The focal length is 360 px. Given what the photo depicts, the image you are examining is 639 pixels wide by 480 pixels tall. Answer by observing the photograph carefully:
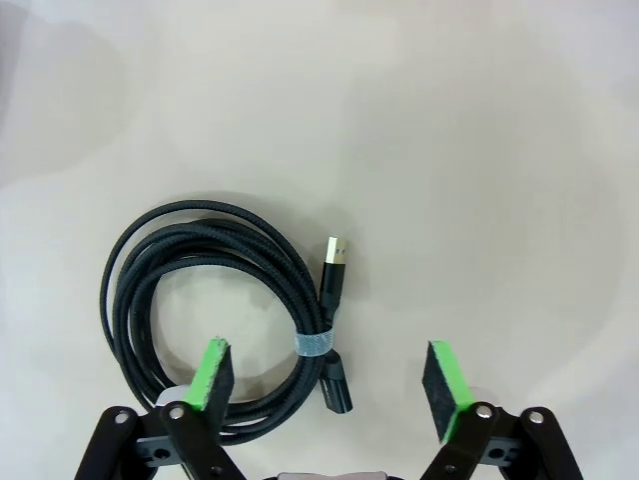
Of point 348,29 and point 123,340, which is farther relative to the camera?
point 123,340

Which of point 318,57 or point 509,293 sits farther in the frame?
point 509,293

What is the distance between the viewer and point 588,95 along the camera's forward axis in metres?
0.152

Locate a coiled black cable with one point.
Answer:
(201, 301)

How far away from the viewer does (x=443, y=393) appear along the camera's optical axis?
4.23 inches

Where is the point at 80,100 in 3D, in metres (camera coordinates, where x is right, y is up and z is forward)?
(-0.136, 0.084, 0.160)

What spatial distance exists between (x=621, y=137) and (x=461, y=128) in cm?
11.3

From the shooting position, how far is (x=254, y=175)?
169 millimetres

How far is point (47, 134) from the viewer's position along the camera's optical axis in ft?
0.540

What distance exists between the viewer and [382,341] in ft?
0.613

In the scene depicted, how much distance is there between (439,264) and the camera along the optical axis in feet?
0.580

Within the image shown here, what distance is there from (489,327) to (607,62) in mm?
178

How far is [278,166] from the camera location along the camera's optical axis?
168mm

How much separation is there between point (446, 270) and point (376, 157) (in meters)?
0.067

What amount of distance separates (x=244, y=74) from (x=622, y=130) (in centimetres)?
22.0

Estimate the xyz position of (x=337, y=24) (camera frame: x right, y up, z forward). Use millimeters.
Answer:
(8, 108, 151)

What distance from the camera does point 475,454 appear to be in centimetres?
7.5
